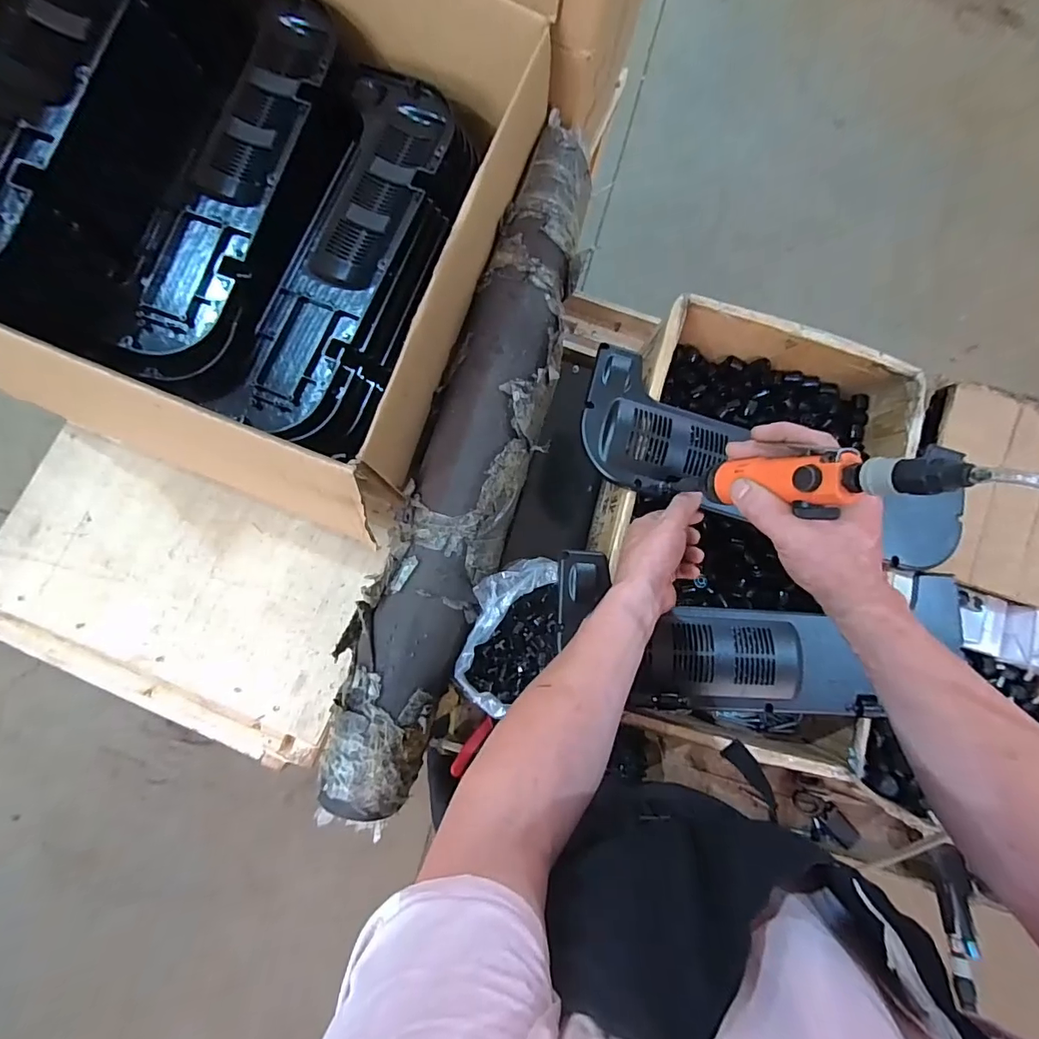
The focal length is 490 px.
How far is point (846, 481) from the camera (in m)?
0.347
